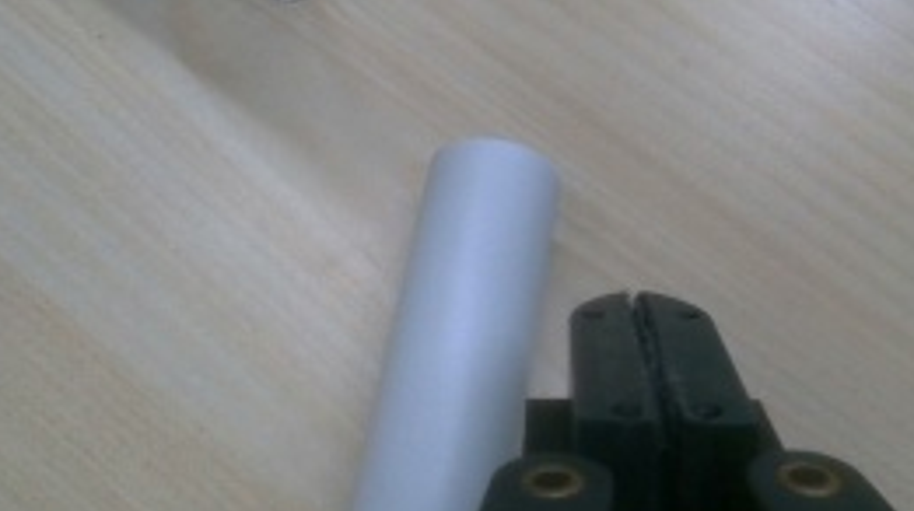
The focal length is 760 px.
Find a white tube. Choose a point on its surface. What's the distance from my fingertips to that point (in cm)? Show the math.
Where the fingertips would meet: at (622, 362), depth ≈ 11.2 cm
White tube: at (453, 390), depth ≈ 13.9 cm
Forward = object depth - fingertip depth = 13.9 - 11.2 = 2.7 cm
Right of the fingertips ≈ -2.9 cm
Down from the fingertips ≈ 0.7 cm
Total distance = √(forward² + right² + down²) = √(2.7² + (-2.9)² + 0.7²) = 4.0 cm
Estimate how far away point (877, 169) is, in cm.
17.9
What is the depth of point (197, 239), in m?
0.148
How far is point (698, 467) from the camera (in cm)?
7.7
